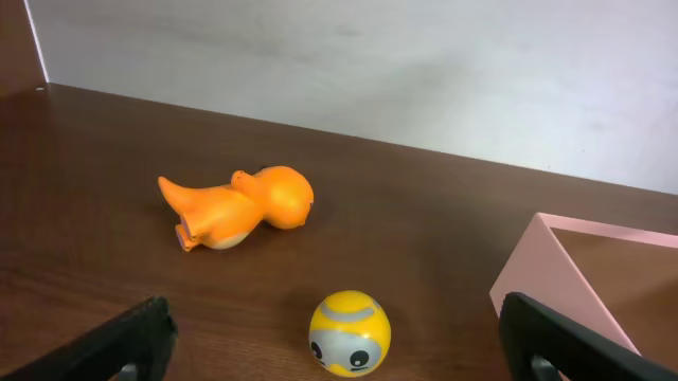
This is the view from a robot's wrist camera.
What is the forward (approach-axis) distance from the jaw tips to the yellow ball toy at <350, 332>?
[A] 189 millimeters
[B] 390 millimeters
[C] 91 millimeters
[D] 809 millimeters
[C] 91 millimeters
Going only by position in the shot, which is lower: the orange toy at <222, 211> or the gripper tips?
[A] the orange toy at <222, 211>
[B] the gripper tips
[B] the gripper tips
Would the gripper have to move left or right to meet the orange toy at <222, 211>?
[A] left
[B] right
[A] left
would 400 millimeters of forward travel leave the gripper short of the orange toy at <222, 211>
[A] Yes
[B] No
[B] No
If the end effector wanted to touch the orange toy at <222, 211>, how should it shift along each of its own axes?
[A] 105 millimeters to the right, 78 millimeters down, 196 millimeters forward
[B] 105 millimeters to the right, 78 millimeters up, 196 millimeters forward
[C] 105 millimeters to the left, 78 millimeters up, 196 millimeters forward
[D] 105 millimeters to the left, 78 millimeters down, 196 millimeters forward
[D] 105 millimeters to the left, 78 millimeters down, 196 millimeters forward
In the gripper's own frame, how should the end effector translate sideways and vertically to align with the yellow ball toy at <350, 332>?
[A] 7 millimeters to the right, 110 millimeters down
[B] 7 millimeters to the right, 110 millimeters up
[A] 7 millimeters to the right, 110 millimeters down
